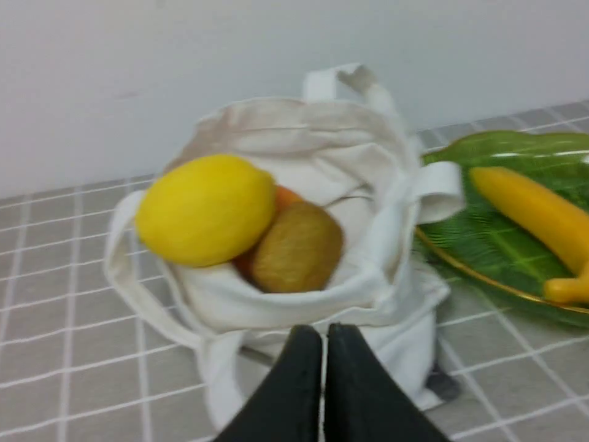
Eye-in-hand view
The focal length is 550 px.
Q: Ranking the point at x=96, y=77 and the point at x=454, y=397 by distance from the camera, which comes out farther?
A. the point at x=454, y=397 B. the point at x=96, y=77
A: B. the point at x=96, y=77
Q: How far back from the lens is the point at x=488, y=28?
A. 58.9 cm B. 13.6 cm C. 36.1 cm D. 22.1 cm
A: A. 58.9 cm
Q: Give me the depth of the point at x=13, y=26.
A. 89.7 cm B. 47.9 cm
A: B. 47.9 cm
Q: please estimate depth for the point at x=571, y=288
A. 18.1 cm B. 32.3 cm
A: B. 32.3 cm
Q: In this picture, how far from the camera is the point at x=5, y=345?
A. 38.0 cm B. 24.9 cm C. 16.3 cm
A: A. 38.0 cm
Q: Depth estimate for the point at x=256, y=95, please.
A. 56.9 cm B. 37.6 cm
A: A. 56.9 cm
